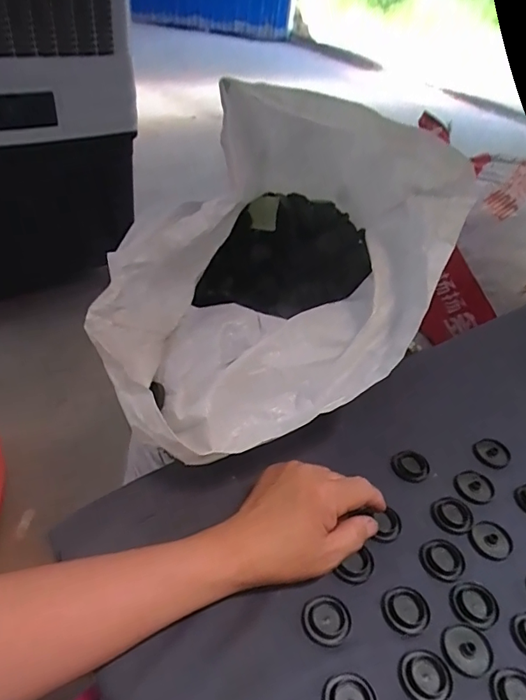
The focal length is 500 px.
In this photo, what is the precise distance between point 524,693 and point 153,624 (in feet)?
0.812

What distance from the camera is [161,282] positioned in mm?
480

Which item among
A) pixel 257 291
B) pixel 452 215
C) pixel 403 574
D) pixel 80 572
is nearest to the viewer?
pixel 80 572

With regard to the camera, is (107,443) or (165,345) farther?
(107,443)

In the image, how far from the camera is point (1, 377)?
4.119 feet

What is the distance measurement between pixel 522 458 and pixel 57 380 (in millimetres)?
1125

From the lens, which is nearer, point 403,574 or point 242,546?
point 242,546

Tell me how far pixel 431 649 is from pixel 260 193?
56.0 centimetres

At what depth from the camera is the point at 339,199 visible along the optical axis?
0.713m

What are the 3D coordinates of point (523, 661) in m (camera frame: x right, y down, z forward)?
(0.181, 0.217, 0.348)

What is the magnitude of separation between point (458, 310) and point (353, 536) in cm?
73.9

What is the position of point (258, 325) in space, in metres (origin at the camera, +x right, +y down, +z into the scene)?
(-0.004, -0.024, 0.491)

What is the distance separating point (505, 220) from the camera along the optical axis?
909 millimetres

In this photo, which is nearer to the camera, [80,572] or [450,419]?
[80,572]

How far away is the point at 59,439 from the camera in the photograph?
117.1 cm

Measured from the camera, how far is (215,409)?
42.3 cm

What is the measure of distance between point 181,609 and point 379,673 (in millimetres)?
138

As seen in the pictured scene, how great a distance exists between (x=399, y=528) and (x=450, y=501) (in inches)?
2.49

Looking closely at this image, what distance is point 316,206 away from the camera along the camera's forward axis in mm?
731

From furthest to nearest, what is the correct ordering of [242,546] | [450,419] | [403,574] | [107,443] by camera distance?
[107,443], [450,419], [403,574], [242,546]

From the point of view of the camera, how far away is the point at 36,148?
44.09 inches

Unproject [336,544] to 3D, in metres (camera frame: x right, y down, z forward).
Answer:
(0.052, 0.140, 0.358)

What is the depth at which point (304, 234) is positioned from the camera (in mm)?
699
